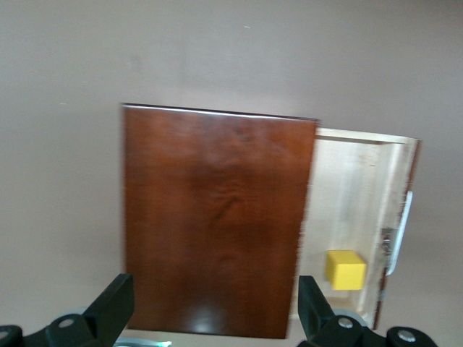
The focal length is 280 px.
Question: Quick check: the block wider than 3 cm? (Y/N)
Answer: Y

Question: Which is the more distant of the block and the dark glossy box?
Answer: The block

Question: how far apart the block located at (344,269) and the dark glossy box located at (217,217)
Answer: ~24 cm

